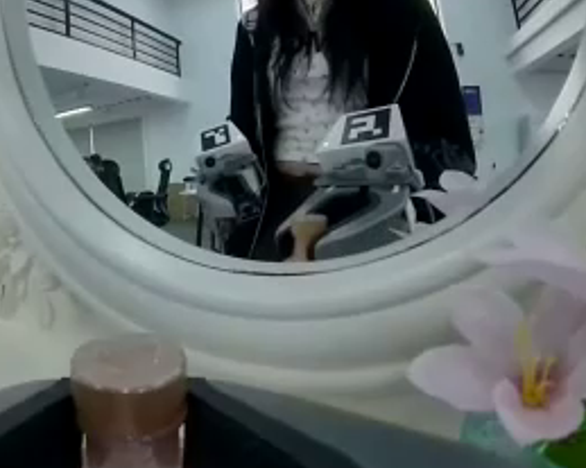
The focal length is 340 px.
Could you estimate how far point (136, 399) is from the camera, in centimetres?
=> 8.1 centimetres.
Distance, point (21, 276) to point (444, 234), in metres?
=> 0.294 metres.
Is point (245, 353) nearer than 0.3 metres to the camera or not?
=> Yes.
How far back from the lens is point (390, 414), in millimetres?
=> 155 millimetres.
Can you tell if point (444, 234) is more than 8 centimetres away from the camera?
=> Yes.
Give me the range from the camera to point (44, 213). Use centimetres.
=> 18.3 centimetres.
